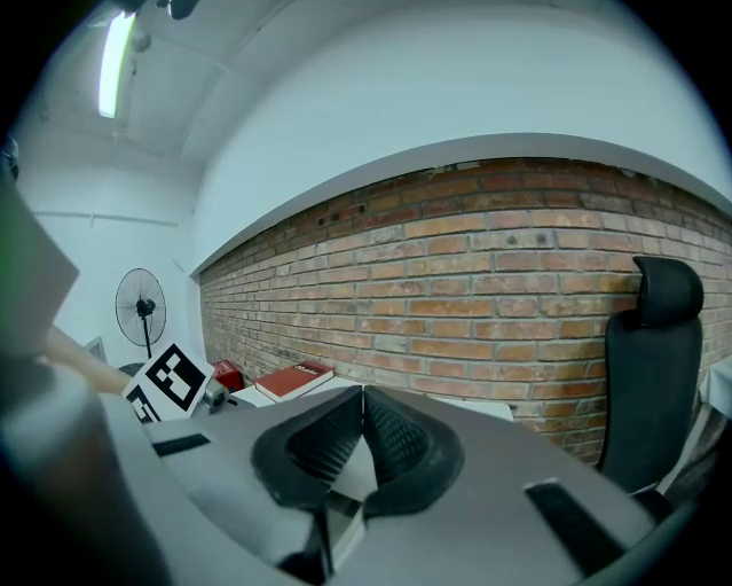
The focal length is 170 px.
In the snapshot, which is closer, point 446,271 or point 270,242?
point 446,271

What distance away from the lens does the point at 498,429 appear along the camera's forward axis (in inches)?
1.88

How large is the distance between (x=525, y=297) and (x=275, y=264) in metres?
0.995

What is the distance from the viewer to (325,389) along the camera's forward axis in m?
0.529

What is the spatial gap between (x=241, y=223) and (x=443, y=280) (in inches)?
38.70

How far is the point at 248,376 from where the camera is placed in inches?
40.83

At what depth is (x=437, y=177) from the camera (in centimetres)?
44.6

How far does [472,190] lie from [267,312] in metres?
1.026

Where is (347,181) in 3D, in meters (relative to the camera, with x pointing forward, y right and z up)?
(0.484, -0.057, 0.345)

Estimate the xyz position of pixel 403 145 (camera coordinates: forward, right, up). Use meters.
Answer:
(0.351, 0.093, 0.368)

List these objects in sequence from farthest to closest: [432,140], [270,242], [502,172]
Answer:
[270,242], [502,172], [432,140]

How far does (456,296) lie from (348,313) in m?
0.352

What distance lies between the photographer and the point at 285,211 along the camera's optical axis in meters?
0.643

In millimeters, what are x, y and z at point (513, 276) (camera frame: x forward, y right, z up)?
(360, 374, 43)

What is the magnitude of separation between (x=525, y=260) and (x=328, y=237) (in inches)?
25.19

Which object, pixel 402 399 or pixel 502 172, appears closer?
pixel 402 399

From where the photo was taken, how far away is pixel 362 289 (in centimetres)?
57.3

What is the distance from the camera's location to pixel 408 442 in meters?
0.061

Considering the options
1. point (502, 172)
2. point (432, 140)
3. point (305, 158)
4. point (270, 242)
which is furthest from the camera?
point (270, 242)

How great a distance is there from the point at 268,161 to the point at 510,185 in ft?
3.170

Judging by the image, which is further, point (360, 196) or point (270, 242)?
point (270, 242)

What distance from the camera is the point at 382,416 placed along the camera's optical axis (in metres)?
0.082

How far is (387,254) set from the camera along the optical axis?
529 mm
